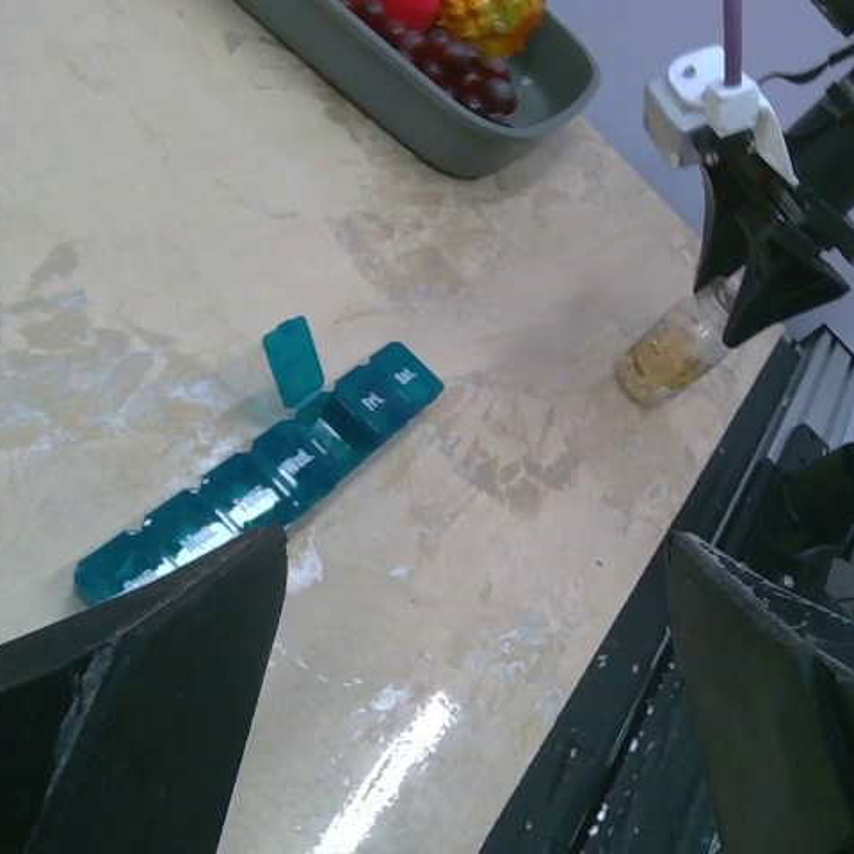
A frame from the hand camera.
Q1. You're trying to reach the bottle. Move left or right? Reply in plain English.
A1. I'd say right.

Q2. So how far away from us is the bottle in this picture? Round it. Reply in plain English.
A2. About 18 inches.

